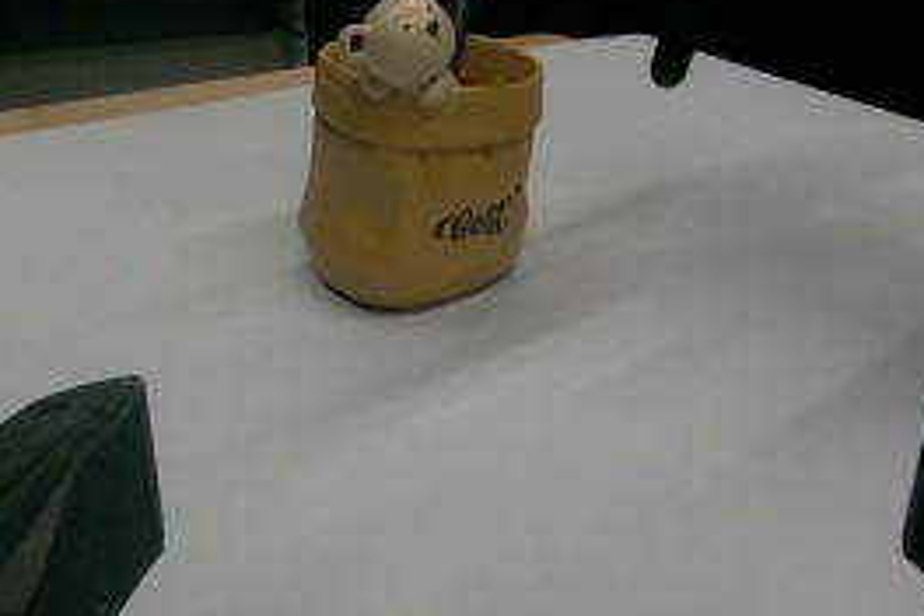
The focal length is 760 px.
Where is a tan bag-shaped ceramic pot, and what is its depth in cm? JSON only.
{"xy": [414, 183], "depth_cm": 24.3}
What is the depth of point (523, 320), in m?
0.276
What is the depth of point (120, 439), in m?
0.075
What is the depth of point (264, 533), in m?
0.189
